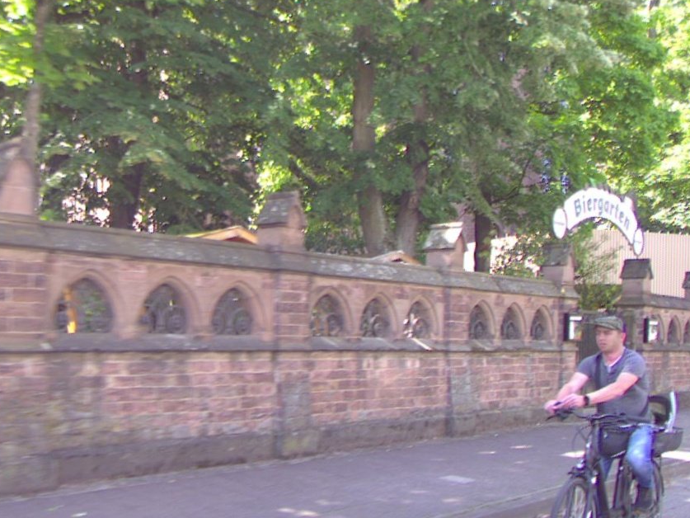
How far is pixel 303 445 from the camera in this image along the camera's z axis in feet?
29.6

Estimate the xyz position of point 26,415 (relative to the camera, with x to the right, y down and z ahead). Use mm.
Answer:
(-2591, 1223, 6332)

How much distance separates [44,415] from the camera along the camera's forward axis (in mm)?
6491

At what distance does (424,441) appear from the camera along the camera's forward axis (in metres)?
10.7

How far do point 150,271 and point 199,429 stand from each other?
162 cm

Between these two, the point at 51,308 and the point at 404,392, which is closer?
the point at 51,308

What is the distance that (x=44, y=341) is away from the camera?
6.58m

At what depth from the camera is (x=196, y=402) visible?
7991mm

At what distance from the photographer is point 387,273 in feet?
35.2

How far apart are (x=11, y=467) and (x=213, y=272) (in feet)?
9.87

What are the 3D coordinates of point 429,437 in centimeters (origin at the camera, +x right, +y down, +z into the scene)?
(107, 225, 1104)

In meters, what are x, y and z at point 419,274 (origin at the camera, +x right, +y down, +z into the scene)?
(0.94, 0.21, 11.36)

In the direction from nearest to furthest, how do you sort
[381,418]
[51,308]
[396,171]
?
[51,308]
[381,418]
[396,171]

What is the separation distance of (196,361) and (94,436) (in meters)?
1.43

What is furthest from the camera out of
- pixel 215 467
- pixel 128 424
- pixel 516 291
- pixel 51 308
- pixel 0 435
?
pixel 516 291

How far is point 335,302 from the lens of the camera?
403 inches

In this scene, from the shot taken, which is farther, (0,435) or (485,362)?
(485,362)

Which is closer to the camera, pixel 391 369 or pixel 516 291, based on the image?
pixel 391 369

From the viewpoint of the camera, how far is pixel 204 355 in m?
8.16

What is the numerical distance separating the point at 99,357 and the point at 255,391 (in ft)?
6.78

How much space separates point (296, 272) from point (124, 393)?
263 cm

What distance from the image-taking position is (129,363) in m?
7.38

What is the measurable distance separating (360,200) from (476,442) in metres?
5.50
